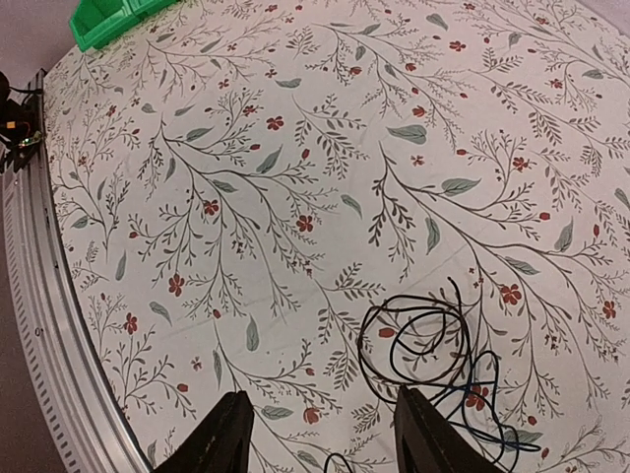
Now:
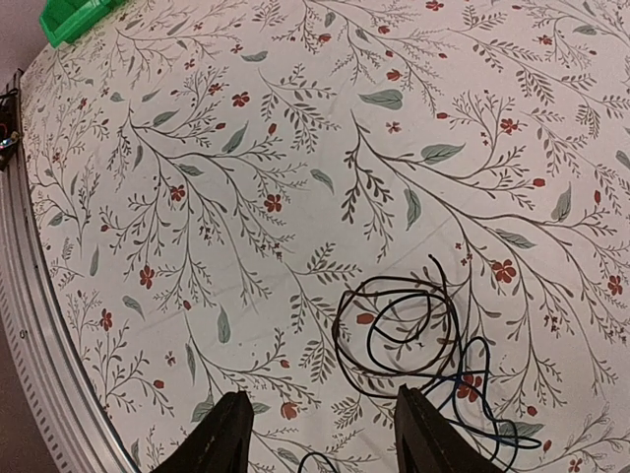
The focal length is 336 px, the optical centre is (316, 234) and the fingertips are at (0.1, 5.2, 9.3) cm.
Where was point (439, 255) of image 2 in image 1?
[455, 278]
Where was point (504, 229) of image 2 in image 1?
[512, 257]
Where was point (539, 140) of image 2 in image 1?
[547, 177]
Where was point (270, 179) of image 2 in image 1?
[302, 201]
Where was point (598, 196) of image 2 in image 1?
[597, 230]
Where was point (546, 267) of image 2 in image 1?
[548, 292]
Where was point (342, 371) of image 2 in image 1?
[364, 379]
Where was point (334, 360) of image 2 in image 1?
[356, 369]
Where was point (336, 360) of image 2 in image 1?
[358, 369]
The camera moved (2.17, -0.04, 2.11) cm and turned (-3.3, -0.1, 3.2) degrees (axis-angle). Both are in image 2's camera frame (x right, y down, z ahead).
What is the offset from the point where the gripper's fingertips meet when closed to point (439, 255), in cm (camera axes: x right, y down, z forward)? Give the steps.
In image 1: (455, 278)
Lens distortion: too large to triangulate
Estimated depth ≈ 20.2 cm
Right of the camera ≈ 7.8 cm
Down from the camera ≈ 1.4 cm
Offset = (right, down, depth) - fingertips = (7.8, 1.4, 20.2) - (0.1, 5.2, 9.3) = (7.7, -3.8, 10.9) cm
Would the fingertips close on that exact spot? no
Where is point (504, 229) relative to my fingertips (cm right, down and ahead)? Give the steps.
In image 1: (512, 257)
Lens distortion: too large to triangulate
Estimated depth ≈ 19.5 cm
Right of the camera ≈ 12.2 cm
Down from the camera ≈ -0.3 cm
Offset = (right, down, depth) - fingertips = (12.2, -0.3, 19.5) - (0.1, 5.2, 9.3) = (12.1, -5.5, 10.2) cm
Would the fingertips close on that exact spot? no
